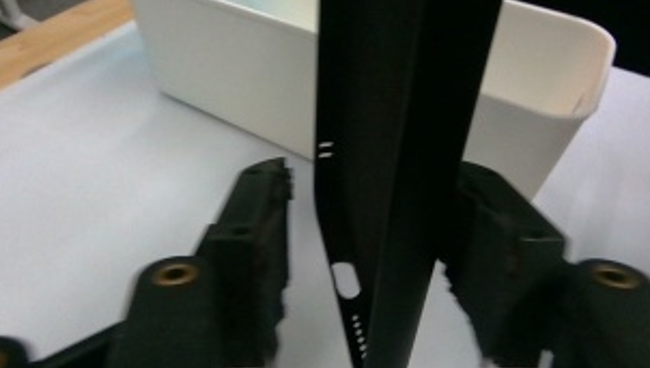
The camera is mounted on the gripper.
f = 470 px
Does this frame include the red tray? No
